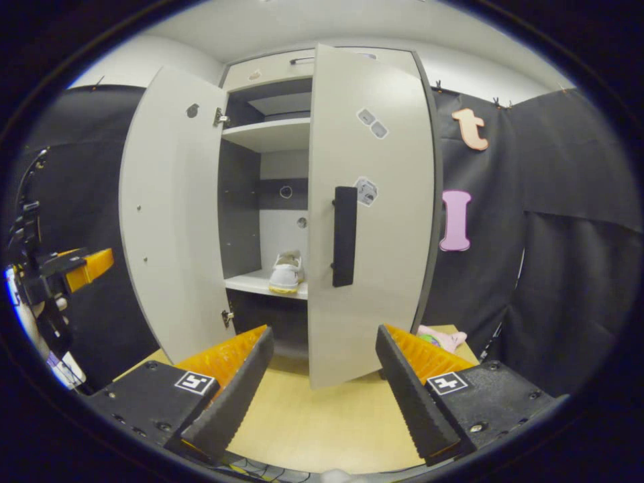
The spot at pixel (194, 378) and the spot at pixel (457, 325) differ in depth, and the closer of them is the spot at pixel (194, 378).
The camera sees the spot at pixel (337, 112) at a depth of 287 millimetres.
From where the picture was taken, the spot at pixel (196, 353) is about 370 millimetres away.
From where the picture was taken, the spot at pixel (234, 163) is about 538 millimetres away.
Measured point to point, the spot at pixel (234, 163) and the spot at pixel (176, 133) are 249 millimetres apart.
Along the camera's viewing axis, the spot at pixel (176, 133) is 291 millimetres out.
